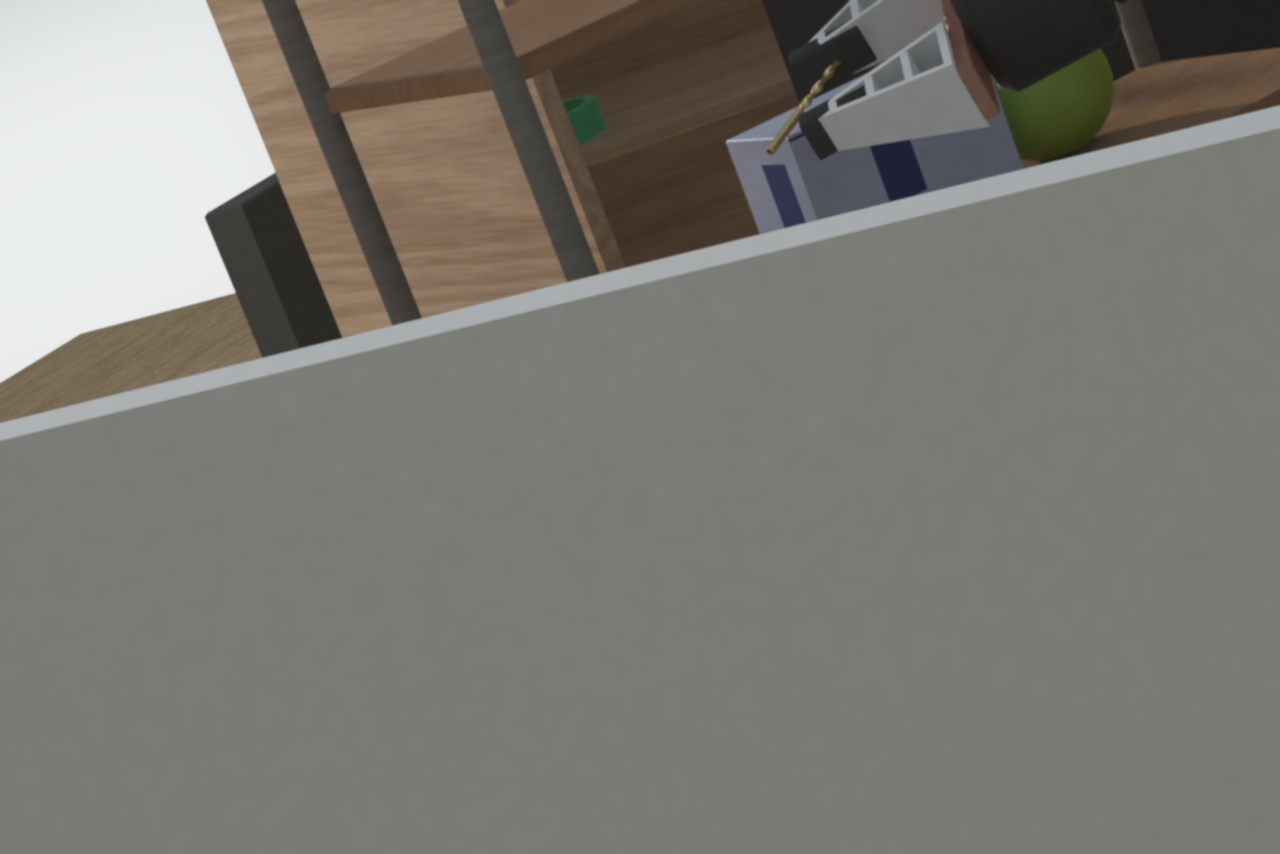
pixel x=383, y=99/pixel x=1062, y=16 closer to camera: pixel x=1062, y=16
pixel x=1178, y=778-pixel x=924, y=108 closer to camera: pixel x=1178, y=778
pixel x=815, y=15 z-depth: 2.080 meters
depth to pixel x=745, y=327: 0.771 meters
pixel x=978, y=38 camera distance: 1.179 meters
Euclidean distance pixel x=1062, y=16 to pixel x=815, y=15: 0.914 meters
